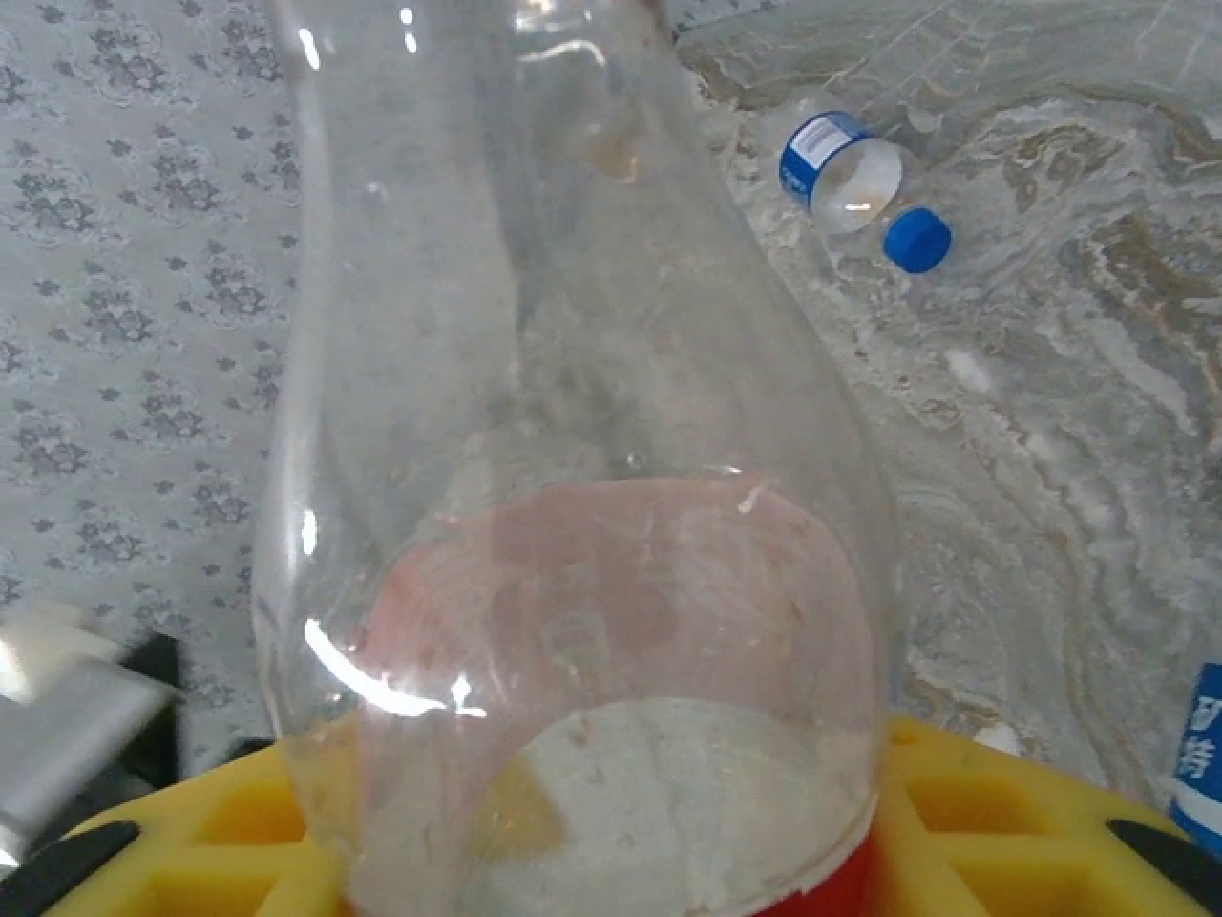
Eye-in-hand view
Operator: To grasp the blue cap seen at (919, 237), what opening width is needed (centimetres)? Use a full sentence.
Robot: To grasp the blue cap seen at (919, 237), the gripper must open about 3.3 centimetres.
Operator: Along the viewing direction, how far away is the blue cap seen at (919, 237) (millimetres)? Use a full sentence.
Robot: Looking through the camera, the blue cap seen at (919, 237) is about 381 millimetres away.
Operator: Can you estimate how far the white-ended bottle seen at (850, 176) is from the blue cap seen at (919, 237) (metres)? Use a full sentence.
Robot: The Euclidean distance from the blue cap seen at (919, 237) to the white-ended bottle seen at (850, 176) measures 0.062 metres.
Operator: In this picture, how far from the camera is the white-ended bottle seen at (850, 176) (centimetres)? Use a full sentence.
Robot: From where the picture was taken, the white-ended bottle seen at (850, 176) is about 41.7 centimetres away.
